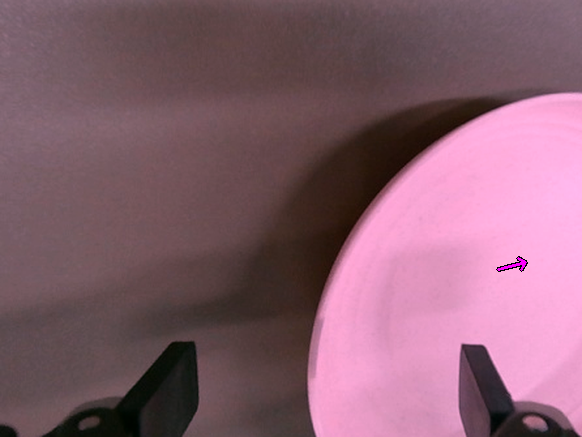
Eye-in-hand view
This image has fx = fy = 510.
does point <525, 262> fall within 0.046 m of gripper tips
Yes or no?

No

